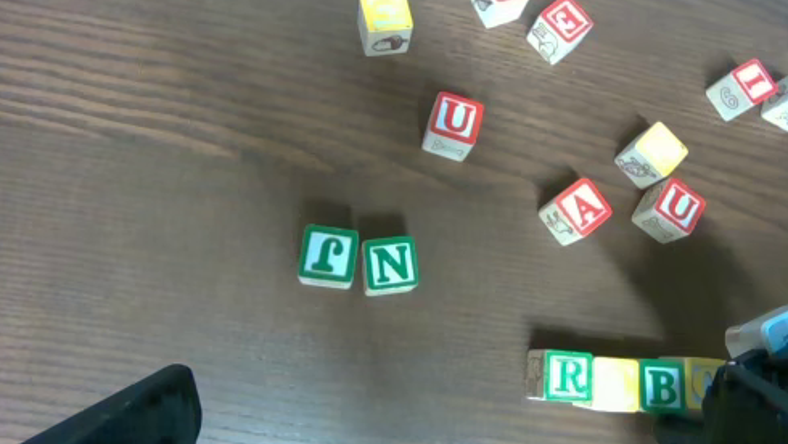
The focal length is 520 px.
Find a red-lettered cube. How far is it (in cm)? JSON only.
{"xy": [578, 209], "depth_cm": 33.1}
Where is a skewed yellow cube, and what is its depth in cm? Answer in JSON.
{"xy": [385, 15], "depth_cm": 33.9}
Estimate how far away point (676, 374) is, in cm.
31.6
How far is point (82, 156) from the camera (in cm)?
30.7
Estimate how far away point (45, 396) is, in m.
0.27
